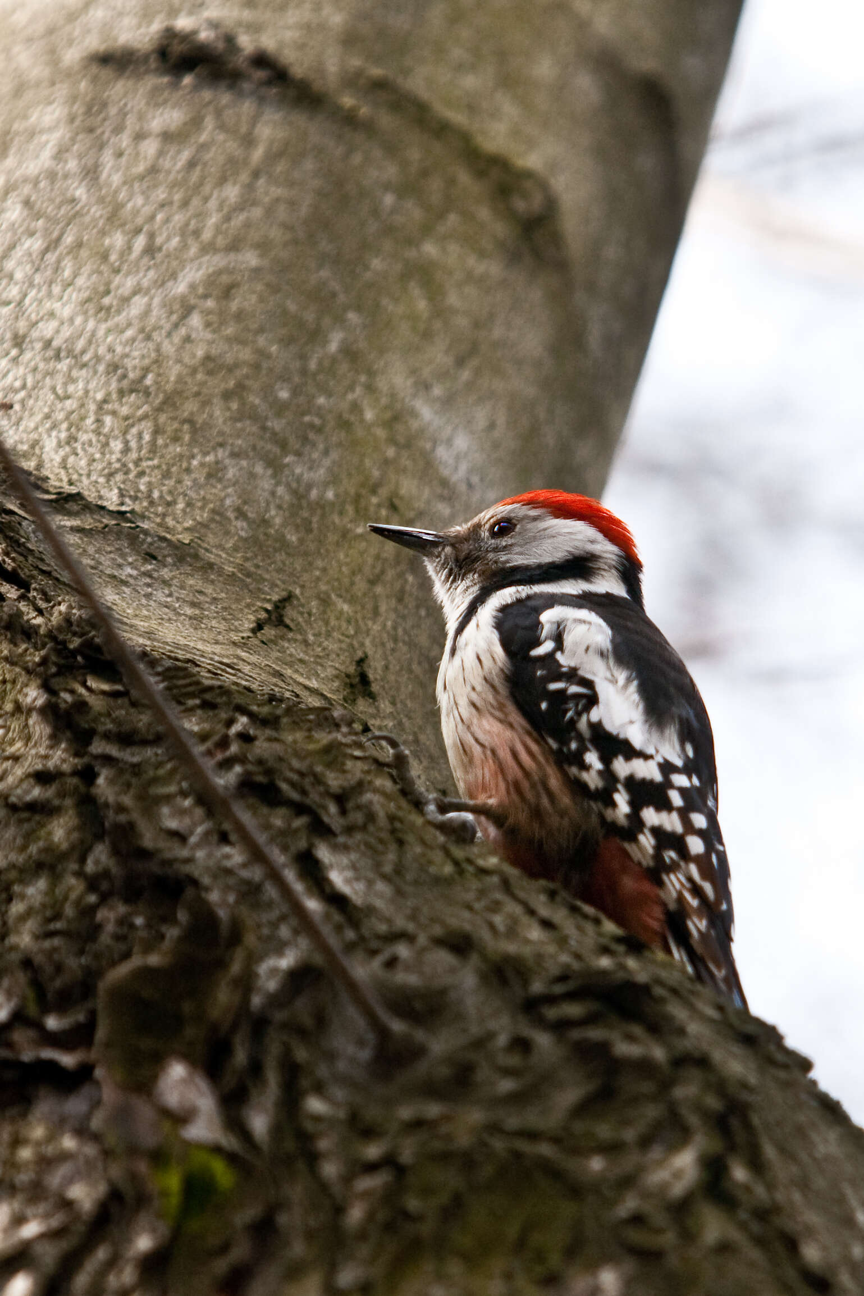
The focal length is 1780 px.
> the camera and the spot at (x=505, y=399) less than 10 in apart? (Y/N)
N
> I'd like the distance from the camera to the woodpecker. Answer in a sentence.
Along the camera's viewing axis, the woodpecker is 20.4 in out.
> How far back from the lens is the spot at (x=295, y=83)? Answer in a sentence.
From the lens, the spot at (x=295, y=83) is about 20.6 in away.
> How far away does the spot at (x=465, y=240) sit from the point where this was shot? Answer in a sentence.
The spot at (x=465, y=240) sits 21.0 in from the camera.
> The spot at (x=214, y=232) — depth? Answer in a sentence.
From the viewpoint of this photo, the spot at (x=214, y=232) is 19.4 in away.
